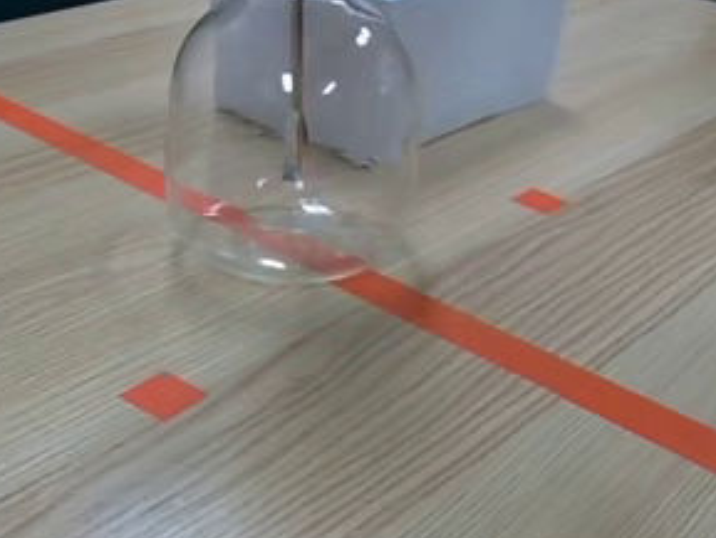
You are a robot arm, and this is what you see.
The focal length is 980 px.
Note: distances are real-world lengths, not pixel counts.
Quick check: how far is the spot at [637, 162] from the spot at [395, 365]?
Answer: About 22.8 cm.
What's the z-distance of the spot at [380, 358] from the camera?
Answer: About 32.3 cm.
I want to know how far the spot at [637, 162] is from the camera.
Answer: About 49.4 cm.
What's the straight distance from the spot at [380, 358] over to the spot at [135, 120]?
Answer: About 23.9 cm.
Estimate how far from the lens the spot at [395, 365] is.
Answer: About 32.0 cm.
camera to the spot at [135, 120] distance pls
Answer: About 49.9 cm.
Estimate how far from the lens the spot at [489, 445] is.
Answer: About 28.7 cm.
